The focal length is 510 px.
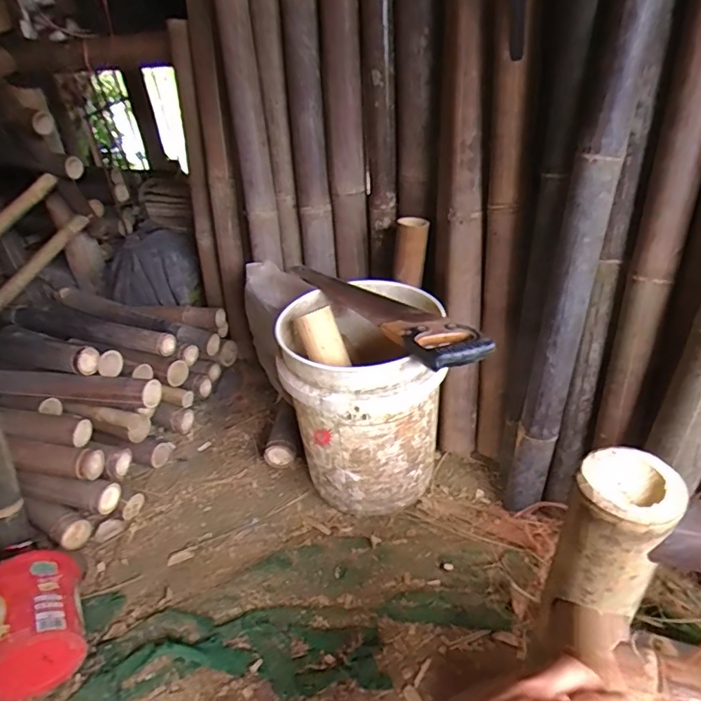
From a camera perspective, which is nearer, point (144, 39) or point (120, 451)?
point (120, 451)

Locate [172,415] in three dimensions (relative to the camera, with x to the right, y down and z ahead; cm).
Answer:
(-41.9, 15.4, 120.7)

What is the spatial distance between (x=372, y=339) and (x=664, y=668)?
0.752 m

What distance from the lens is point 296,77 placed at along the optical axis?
1.134m

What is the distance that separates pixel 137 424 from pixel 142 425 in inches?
0.70

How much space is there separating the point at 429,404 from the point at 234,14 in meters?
0.930

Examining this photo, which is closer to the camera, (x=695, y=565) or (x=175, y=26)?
(x=695, y=565)

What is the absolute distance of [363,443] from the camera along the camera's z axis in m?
0.878

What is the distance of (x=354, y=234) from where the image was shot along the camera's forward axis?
1.228m

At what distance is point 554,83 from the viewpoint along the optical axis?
30.38 inches

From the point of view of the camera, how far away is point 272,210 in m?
1.229

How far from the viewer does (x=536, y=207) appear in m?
0.850

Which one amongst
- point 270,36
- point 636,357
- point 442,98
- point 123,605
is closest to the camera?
point 636,357

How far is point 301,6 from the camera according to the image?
41.90 inches

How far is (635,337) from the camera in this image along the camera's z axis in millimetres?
782

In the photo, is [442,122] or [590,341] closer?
[590,341]

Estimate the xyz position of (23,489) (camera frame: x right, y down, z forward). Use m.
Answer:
(-0.614, 0.260, 0.962)

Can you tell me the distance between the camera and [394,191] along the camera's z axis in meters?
1.148

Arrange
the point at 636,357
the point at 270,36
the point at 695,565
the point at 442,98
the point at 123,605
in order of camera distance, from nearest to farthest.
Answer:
the point at 695,565 < the point at 636,357 < the point at 123,605 < the point at 442,98 < the point at 270,36

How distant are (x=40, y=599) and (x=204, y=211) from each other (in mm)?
937

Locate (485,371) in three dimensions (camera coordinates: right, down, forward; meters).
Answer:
(0.277, 0.043, 1.051)

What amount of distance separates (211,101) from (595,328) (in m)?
1.036

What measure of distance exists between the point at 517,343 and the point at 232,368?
0.782m
